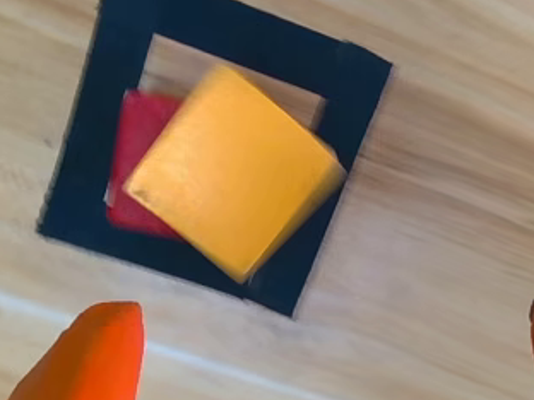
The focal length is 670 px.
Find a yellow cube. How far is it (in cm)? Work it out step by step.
Location: (233, 176)
Edge pixels: (169, 121), (296, 227)
Apparent span = √((296 - 169)² + (227 - 121)²) = 165 px
Physical span ≈ 4.1 cm
Distance = focal length · physical span / apparent span = 670 · 4.1 / 165 = 16.6 cm
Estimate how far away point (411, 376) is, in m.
0.274
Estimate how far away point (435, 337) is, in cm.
26.9
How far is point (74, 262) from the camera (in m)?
0.252
